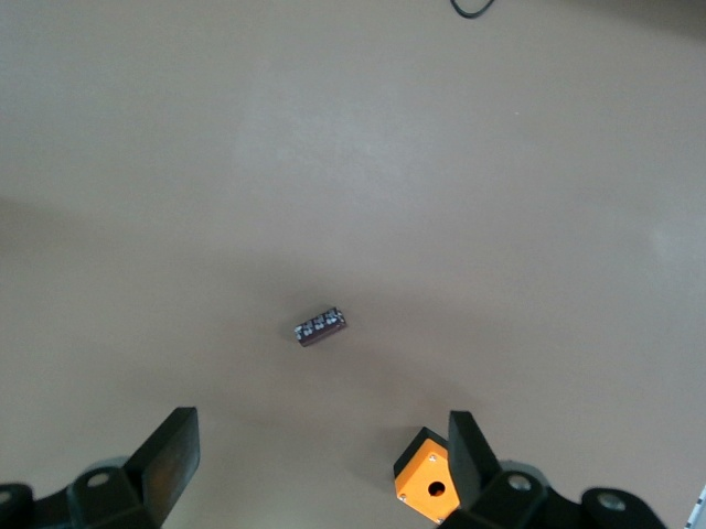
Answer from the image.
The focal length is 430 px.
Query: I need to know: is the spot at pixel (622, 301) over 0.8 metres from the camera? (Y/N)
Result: N
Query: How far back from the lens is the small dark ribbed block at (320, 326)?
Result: ~0.544 metres
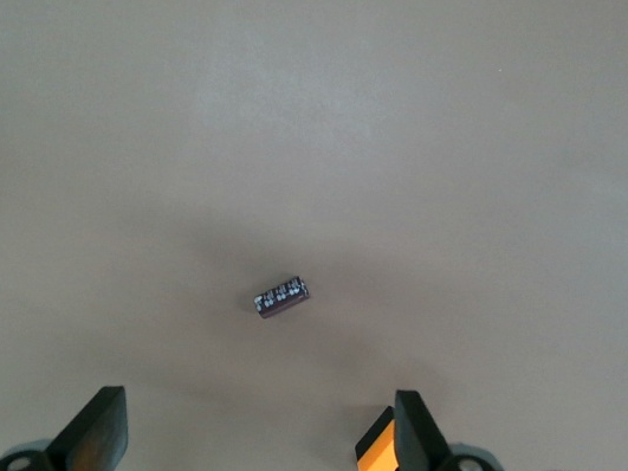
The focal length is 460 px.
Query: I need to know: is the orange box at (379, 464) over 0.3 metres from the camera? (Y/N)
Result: Y
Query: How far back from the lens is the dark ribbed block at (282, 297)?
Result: ~0.543 metres
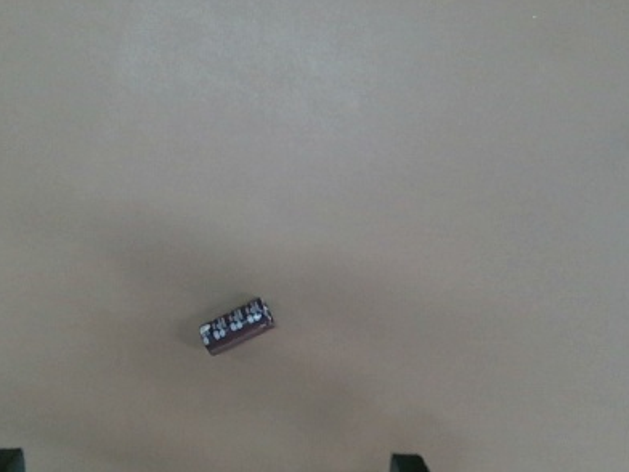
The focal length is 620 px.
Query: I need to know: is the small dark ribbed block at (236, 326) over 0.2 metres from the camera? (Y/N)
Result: Y
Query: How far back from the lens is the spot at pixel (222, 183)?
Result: ~0.543 metres
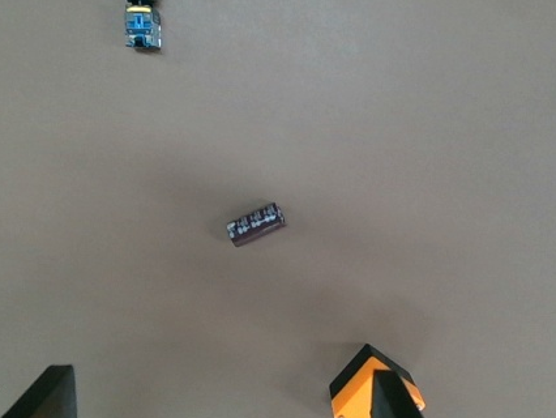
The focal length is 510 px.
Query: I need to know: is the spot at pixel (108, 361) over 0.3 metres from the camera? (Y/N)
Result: Y
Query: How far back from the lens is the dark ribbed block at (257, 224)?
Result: ~0.561 metres
